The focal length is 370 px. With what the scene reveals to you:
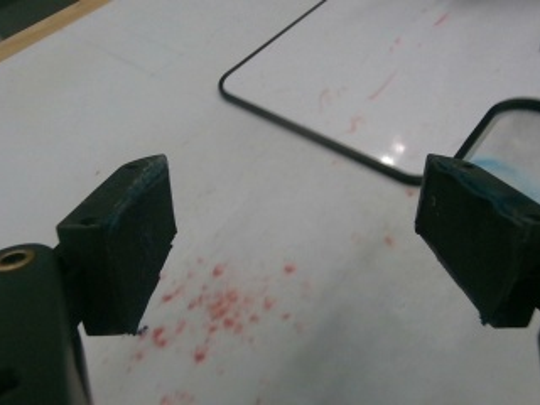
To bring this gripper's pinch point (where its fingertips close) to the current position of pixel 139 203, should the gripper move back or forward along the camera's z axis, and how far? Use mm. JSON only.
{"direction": "back", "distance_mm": 22}

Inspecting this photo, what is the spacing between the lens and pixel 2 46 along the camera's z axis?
36.8 centimetres

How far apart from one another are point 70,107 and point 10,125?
4.3cm

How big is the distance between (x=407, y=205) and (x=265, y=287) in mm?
76

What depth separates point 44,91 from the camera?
28.7cm

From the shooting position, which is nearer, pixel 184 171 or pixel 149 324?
pixel 149 324

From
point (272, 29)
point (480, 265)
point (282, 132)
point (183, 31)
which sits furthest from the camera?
point (183, 31)

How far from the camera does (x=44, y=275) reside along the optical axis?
0.219 feet

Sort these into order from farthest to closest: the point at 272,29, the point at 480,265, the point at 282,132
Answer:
the point at 272,29 → the point at 282,132 → the point at 480,265

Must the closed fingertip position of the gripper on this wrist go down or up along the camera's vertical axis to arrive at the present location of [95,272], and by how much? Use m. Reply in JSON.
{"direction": "down", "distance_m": 0.019}

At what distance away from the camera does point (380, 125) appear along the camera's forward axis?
0.200 meters

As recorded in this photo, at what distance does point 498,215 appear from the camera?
3.07 inches

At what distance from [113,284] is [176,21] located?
308 millimetres

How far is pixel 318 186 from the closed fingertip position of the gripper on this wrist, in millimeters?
81

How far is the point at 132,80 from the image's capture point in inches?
10.90

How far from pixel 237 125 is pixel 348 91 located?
71mm

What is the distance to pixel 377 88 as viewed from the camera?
8.63 inches

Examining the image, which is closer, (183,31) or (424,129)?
(424,129)

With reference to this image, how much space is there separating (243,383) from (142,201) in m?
0.086

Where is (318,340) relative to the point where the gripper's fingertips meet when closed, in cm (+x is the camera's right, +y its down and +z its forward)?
(1.2, 5.8, 3.4)

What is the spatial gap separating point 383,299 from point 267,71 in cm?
17.1

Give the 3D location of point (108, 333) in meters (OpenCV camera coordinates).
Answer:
(-0.035, 0.028, 0.079)

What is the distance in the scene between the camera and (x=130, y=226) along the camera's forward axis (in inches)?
3.20

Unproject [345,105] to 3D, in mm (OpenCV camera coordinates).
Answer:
(44, -57, 214)

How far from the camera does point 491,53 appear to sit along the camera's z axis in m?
0.222

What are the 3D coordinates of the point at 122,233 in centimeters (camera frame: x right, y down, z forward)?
(-3.1, 0.7, 7.8)

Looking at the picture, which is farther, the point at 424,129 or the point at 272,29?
the point at 272,29
